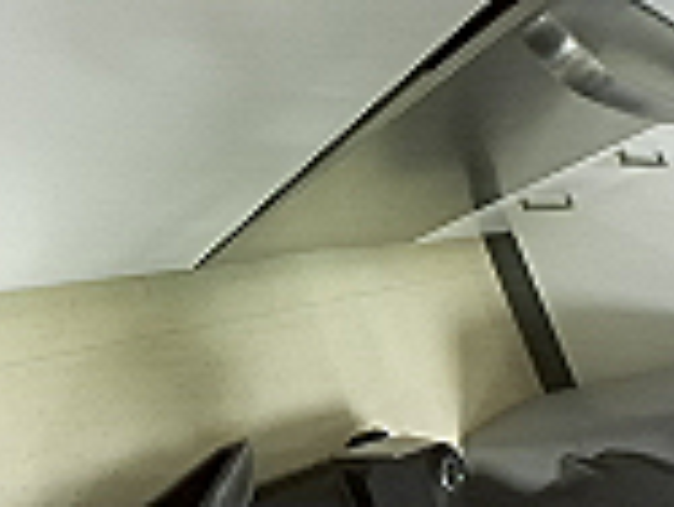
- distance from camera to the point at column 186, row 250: 813 mm.
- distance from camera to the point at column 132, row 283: 926 mm.
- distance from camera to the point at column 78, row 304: 857 mm.
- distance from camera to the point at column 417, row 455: 833 mm.
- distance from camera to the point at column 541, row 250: 1564 mm.
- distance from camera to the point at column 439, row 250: 1556 mm.
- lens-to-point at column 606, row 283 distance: 1437 mm.
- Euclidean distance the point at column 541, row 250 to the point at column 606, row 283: 205 mm.
